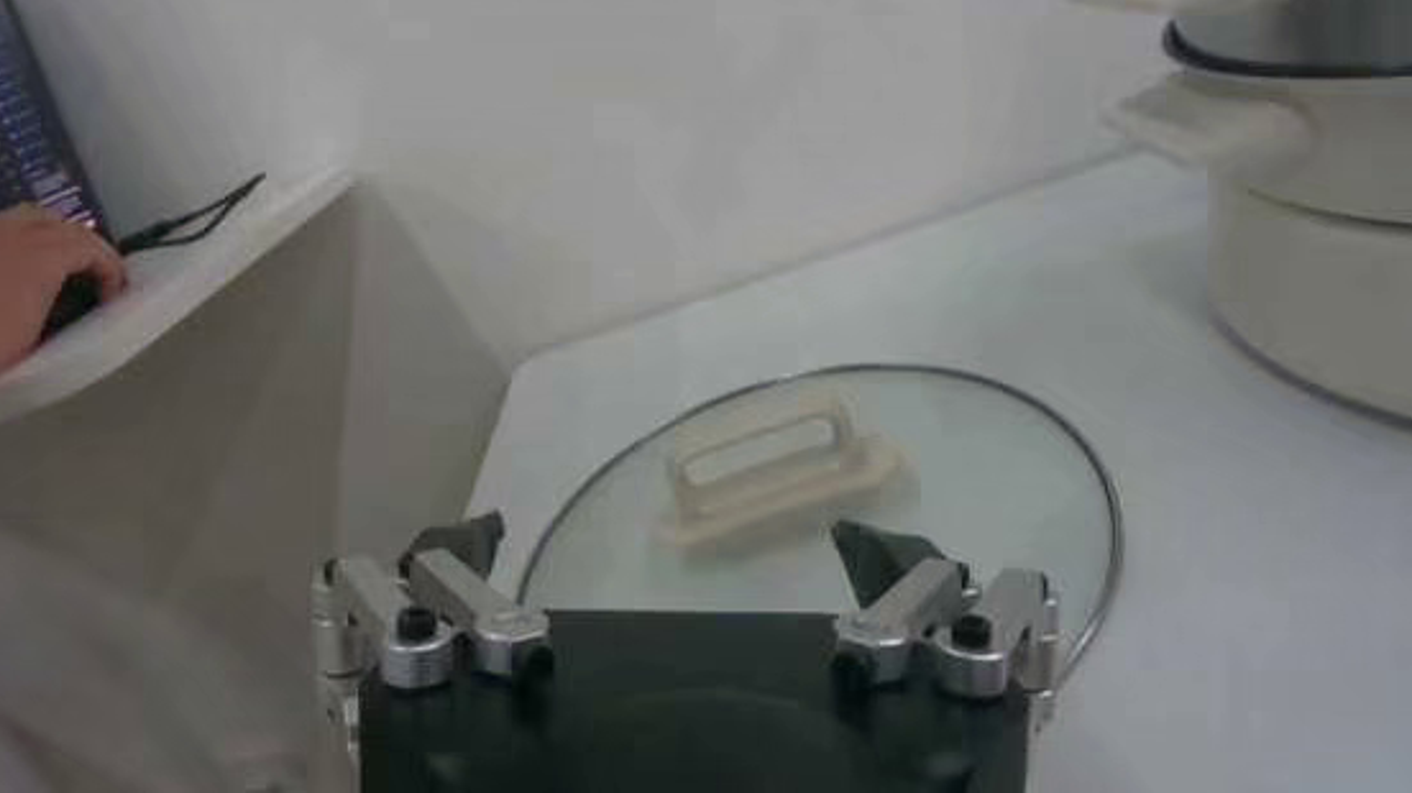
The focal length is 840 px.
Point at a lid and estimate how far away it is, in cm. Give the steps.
Location: (927, 454)
Endpoints: (597, 472), (1119, 528)
Size in the image = sqrt((1119 - 597)**2 + (528 - 472)**2) = 525 px
Physical size ~ 27.4 cm
Distance = focal length * physical size / size in the image = 840 * 27.4 / 525 = 43.8 cm
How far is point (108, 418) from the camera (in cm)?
76.2
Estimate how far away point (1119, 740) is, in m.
0.266
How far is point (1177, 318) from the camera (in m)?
0.437
